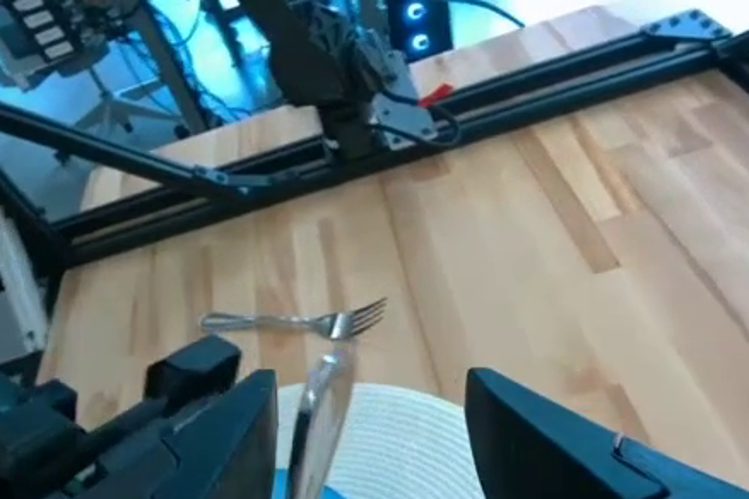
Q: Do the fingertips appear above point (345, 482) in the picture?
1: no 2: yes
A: 2: yes
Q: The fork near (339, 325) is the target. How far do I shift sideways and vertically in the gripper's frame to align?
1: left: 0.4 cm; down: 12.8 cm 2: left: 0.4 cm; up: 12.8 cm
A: 1: left: 0.4 cm; down: 12.8 cm
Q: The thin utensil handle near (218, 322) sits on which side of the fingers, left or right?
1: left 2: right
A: 1: left
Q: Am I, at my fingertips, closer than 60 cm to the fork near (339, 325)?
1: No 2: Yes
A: 2: Yes
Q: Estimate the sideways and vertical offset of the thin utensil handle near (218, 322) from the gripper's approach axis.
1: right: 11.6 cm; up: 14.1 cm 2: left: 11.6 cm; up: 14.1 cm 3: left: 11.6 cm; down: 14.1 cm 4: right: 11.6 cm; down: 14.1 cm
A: 3: left: 11.6 cm; down: 14.1 cm
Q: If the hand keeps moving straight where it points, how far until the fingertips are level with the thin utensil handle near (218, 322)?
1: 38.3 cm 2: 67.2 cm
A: 1: 38.3 cm
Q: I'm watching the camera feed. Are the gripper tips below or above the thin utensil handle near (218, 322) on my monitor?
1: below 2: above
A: 1: below
